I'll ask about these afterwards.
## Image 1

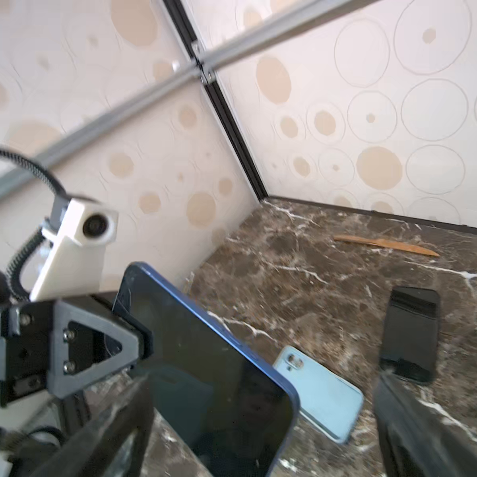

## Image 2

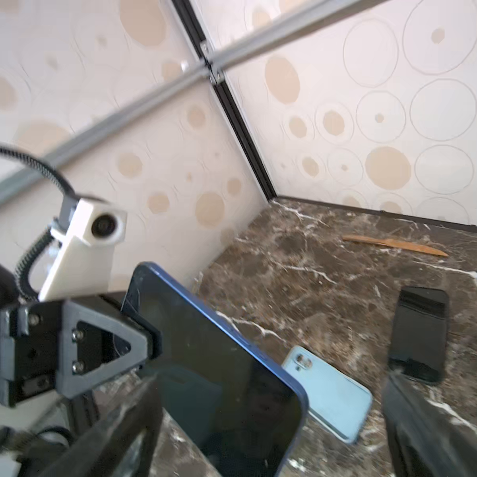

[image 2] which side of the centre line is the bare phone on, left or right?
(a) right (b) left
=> (a) right
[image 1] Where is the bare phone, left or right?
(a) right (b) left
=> (a) right
